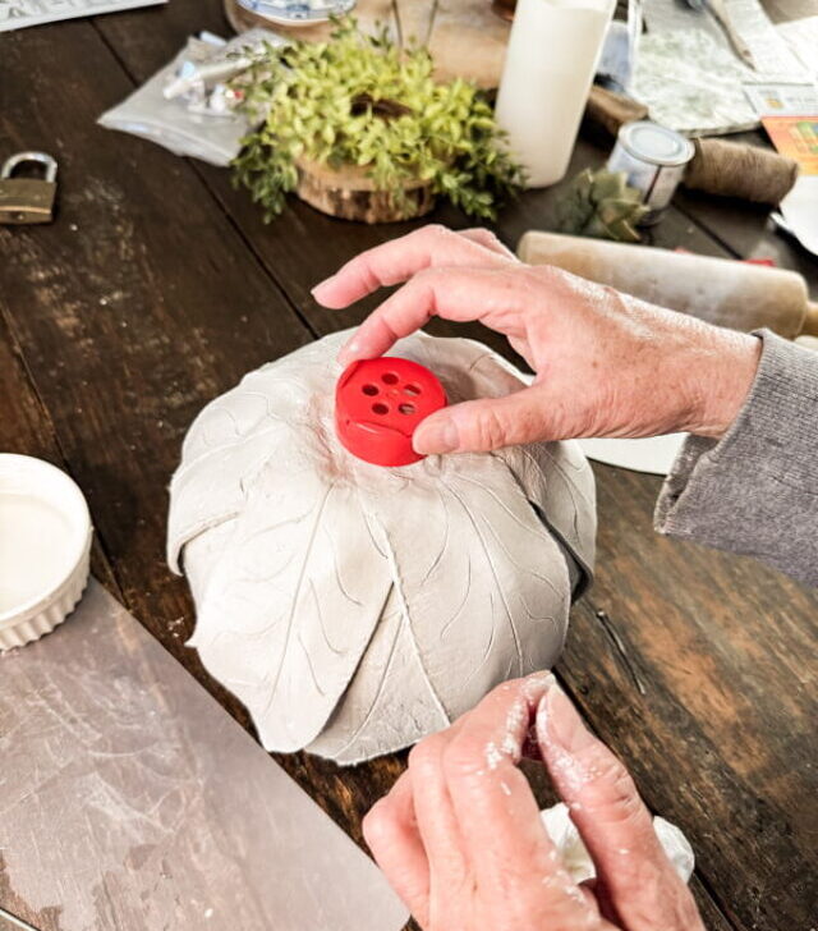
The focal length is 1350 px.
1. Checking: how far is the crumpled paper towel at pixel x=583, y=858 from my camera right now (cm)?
55.6 centimetres
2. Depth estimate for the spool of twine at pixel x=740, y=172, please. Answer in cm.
88.2 centimetres
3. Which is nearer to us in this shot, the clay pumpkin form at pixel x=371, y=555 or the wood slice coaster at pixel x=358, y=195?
the clay pumpkin form
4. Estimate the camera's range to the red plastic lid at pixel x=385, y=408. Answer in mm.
558 millimetres
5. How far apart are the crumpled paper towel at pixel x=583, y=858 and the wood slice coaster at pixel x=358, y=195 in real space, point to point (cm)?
42.6 centimetres
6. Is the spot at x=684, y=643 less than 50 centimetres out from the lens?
nope
